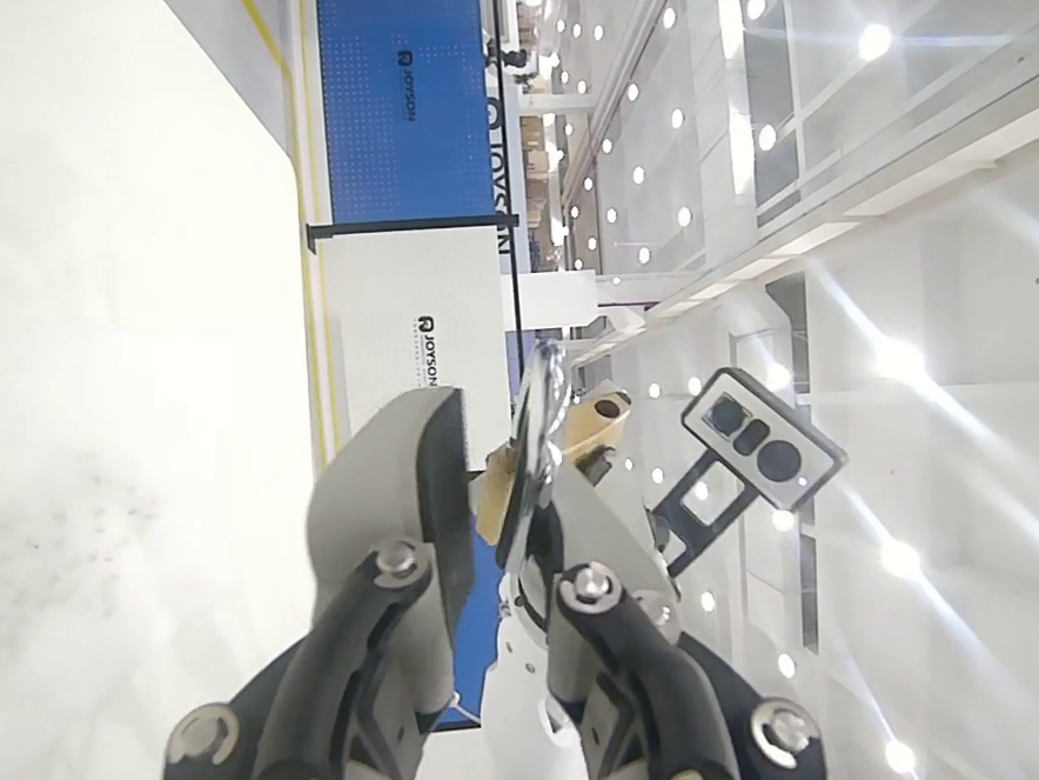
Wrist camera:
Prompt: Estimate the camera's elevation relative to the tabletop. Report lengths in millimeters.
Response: It's 205 millimeters up.

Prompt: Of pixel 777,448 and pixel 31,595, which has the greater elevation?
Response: It's pixel 777,448.

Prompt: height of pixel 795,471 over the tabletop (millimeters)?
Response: Its height is 343 millimeters.

